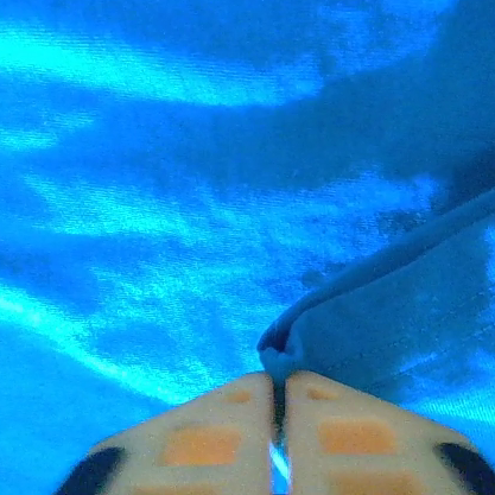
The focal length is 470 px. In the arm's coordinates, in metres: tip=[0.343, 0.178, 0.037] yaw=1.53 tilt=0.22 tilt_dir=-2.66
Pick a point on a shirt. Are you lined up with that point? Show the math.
Shirt: pixel (126, 171)
Going straight down, the gripper lands at: (284, 362)
Error right in the picture ≈ -0.036 m
Error up in the picture ≈ 0.044 m
Picture right, in the arm's axes = (cos(yaw), sin(yaw)) = (cos(1.53), sin(1.53)) = (0.041, 0.999)
Picture up, in the arm's axes = (-sin(yaw), cos(yaw)) = (-0.999, 0.041)
Move = error right × picture right + error up × picture up = -0.036 × (0.041, 0.999) + 0.044 × (-0.999, 0.041) = (-0.045, -0.034) m
New position = tip + move = (0.343, 0.178) + (-0.045, -0.034) = (0.298, 0.144) m
Length of the move = √((-0.045)² + (-0.034)²) = 0.056 m
Lined up (within 0.02 m)? 0.056 ≥ 0.02, so no
